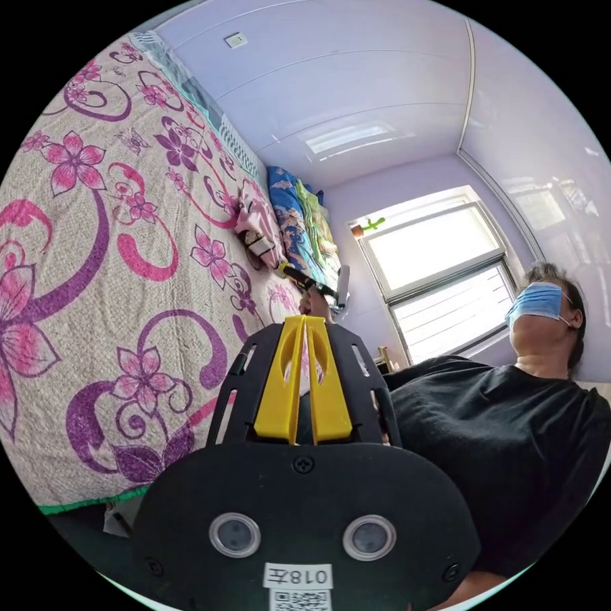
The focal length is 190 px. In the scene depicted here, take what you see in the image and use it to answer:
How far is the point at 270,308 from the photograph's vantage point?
0.53 m

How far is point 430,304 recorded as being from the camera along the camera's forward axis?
4.866 ft

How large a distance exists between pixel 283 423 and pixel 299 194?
4.671ft

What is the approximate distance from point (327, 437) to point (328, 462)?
0.01 m

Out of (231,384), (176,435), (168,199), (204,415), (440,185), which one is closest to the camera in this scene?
(231,384)

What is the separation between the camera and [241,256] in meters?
0.47

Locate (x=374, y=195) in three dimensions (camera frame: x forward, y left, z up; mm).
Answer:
(1584, -651, 1054)

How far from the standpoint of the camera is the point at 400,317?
5.102 ft

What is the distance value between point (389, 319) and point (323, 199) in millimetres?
1277

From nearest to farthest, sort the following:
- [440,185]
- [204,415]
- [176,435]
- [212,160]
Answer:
[176,435]
[204,415]
[212,160]
[440,185]

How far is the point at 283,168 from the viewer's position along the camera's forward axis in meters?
1.39

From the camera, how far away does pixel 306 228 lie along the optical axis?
3.655ft

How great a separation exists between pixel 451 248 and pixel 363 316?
103.7 centimetres

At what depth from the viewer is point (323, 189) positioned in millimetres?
1713

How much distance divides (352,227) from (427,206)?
2.707ft

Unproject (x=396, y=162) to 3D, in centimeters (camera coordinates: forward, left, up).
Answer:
(151.5, -93.0, 150.0)

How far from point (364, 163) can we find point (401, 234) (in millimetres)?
801

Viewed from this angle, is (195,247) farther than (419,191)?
No

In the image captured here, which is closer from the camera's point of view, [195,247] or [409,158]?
[195,247]

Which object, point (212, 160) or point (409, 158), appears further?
point (409, 158)

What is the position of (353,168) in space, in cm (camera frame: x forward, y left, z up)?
(154.8, -45.7, 134.1)

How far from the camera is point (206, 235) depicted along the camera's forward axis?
0.35 meters

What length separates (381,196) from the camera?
1.56 m
